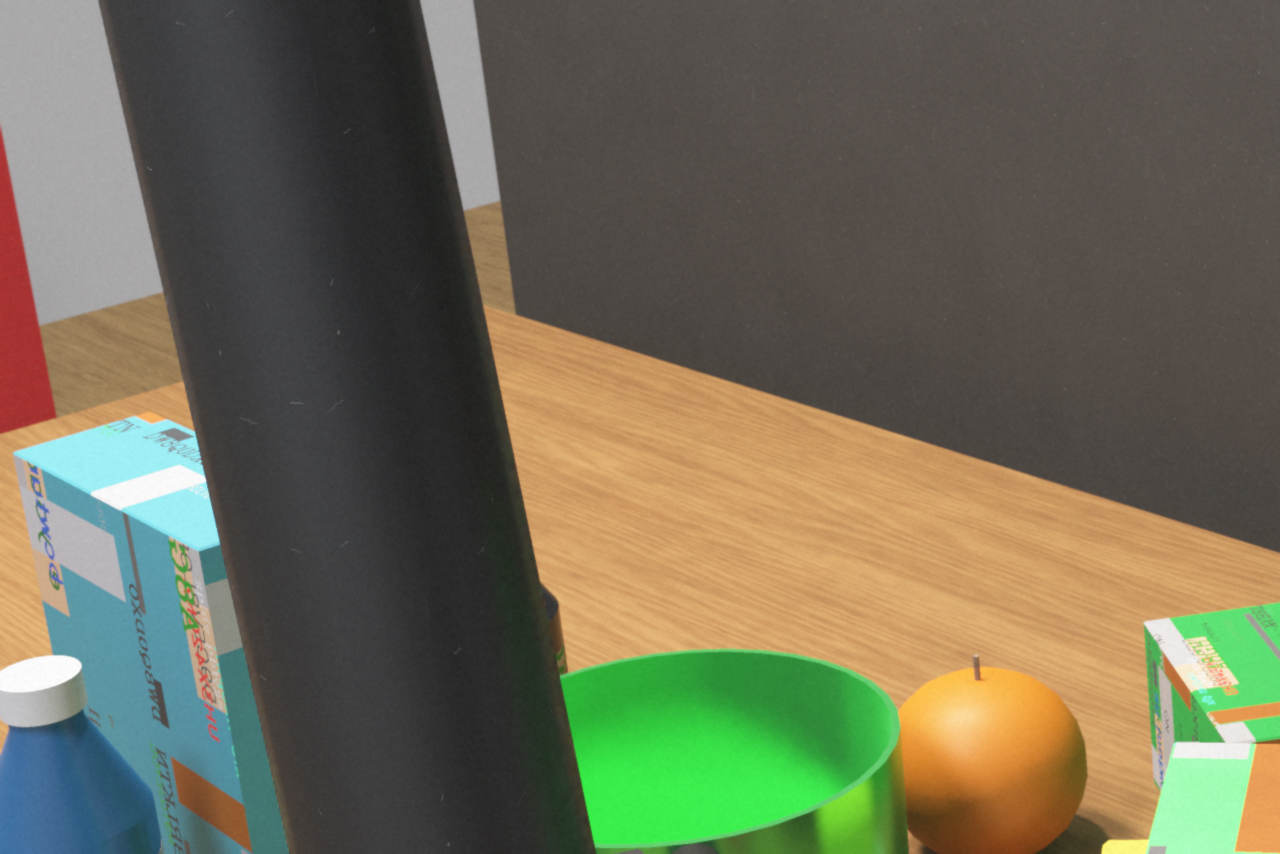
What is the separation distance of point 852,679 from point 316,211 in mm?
520

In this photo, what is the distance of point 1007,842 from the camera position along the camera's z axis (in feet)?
3.584

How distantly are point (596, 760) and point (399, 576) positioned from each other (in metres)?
0.521

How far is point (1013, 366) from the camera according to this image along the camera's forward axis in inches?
63.08

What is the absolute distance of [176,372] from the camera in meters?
5.125

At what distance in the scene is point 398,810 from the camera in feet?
2.039

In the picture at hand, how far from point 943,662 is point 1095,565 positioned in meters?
0.132

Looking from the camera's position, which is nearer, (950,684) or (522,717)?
(522,717)

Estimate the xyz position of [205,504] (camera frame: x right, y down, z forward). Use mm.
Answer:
(-156, 28, 1006)

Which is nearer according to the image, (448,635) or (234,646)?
(448,635)

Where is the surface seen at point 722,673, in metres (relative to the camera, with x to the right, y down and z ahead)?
(0.033, 0.098, 1.119)

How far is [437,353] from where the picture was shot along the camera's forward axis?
0.616 meters

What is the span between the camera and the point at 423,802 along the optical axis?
0.622 metres

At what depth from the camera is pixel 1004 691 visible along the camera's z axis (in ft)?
3.612

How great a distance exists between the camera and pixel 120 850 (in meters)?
0.960

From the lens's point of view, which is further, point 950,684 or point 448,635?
point 950,684

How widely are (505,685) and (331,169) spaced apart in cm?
12.2

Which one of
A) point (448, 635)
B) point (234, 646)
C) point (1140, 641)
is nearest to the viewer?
point (448, 635)

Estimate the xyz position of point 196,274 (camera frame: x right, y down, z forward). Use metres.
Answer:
(-0.097, -0.033, 0.612)

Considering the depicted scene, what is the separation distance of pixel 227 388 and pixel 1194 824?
0.268 m

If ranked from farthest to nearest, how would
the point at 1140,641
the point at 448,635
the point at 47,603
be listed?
1. the point at 1140,641
2. the point at 47,603
3. the point at 448,635

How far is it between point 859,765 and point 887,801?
0.268 ft

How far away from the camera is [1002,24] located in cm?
152.9
